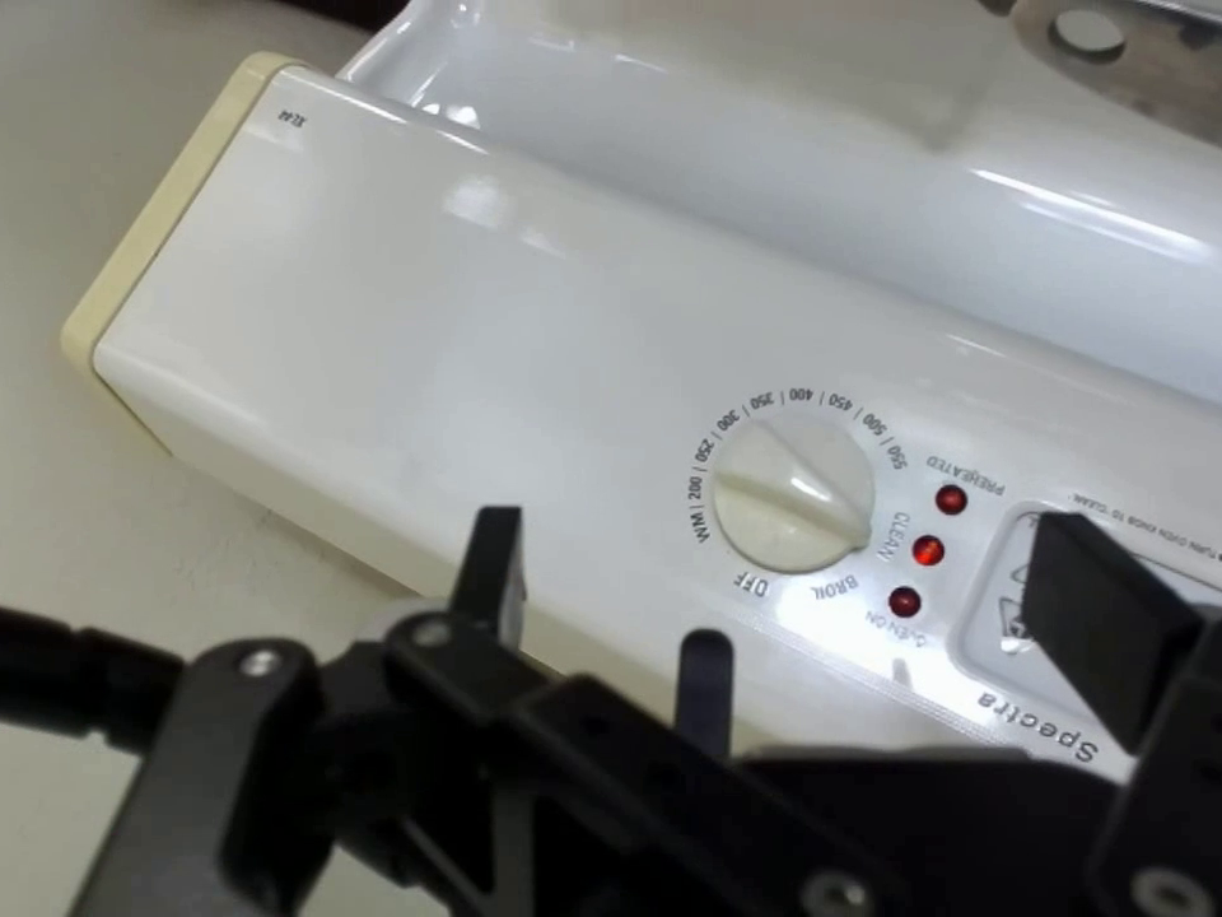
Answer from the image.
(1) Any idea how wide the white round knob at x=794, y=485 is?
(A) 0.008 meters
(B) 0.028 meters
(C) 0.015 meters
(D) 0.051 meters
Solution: (D) 0.051 meters
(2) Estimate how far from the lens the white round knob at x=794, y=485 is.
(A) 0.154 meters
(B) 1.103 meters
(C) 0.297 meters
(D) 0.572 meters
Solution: (C) 0.297 meters
